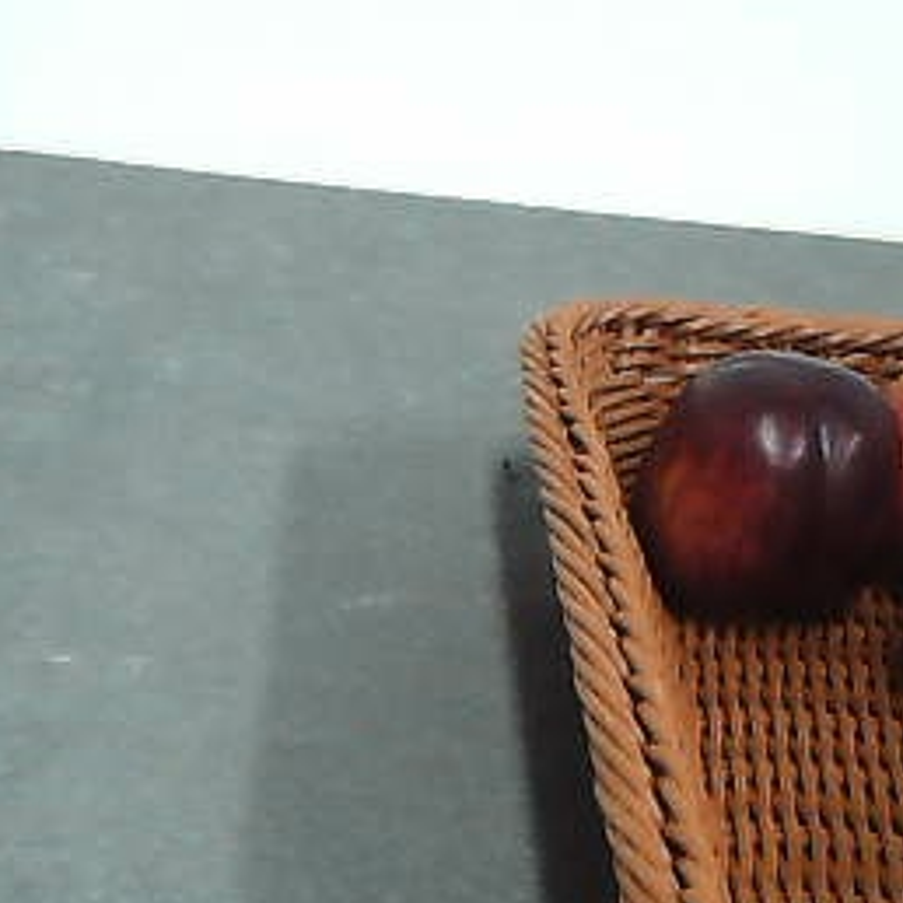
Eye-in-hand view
Tell me how far into the scene the red fruit seen at column 775, row 463 sits, measured from the camera. Use inches. Just the number.
=> 14.4
Find the true width of the red fruit seen at column 775, row 463. Use inches. Just the number.
=> 2.3
